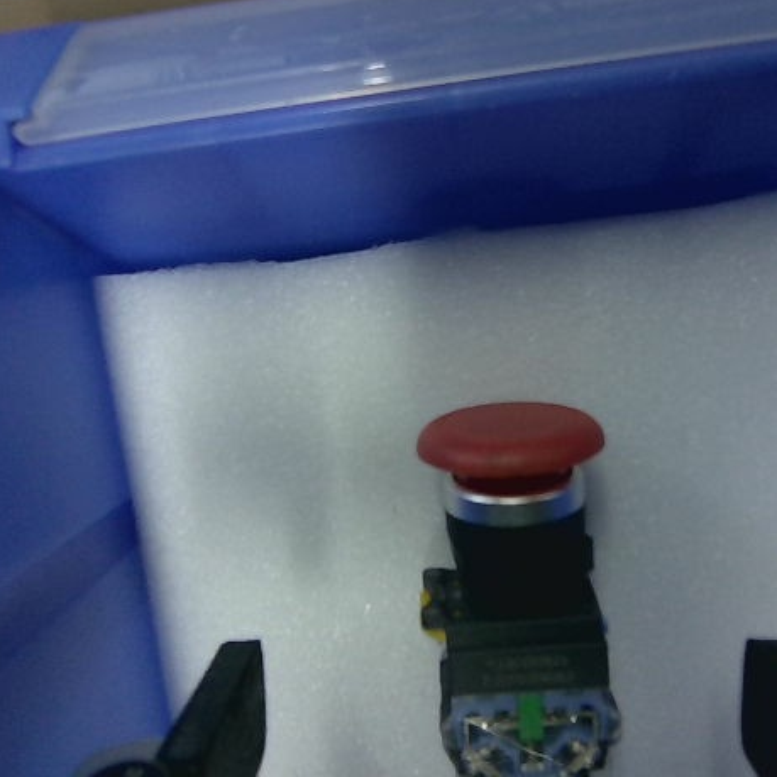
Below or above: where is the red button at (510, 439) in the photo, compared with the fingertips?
above
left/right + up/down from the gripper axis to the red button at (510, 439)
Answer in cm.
0.1 cm to the right; 4.3 cm up
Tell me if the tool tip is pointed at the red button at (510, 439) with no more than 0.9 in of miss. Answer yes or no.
no
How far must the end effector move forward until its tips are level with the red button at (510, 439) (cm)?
1.1 cm
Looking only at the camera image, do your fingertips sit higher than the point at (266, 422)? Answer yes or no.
no
